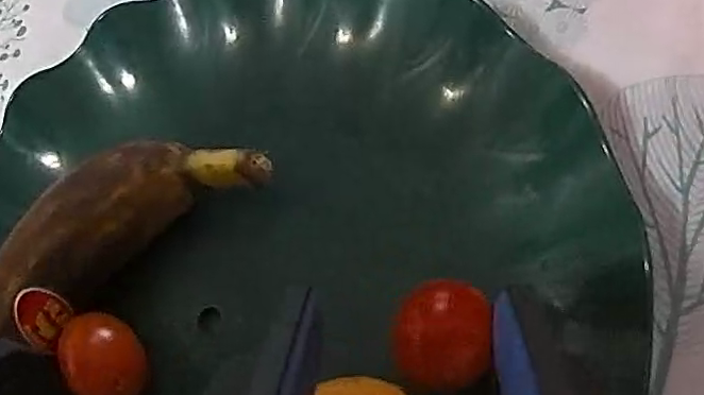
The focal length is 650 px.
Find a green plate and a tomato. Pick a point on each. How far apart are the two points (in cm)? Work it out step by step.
Green plate: pixel (431, 148), depth: about 19.4 cm
Tomato: pixel (442, 330), depth: about 15.1 cm
Difference across the image: about 4.3 cm
Depth difference = 19.4 - 15.1 = 4.3 cm
Distance = sqrt(difference across the image^2 + depth difference^2) = sqrt(4.3^2 + 4.3^2) = 6.1 cm
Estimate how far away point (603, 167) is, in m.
0.164
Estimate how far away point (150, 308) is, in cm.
19.1
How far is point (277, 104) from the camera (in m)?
0.215
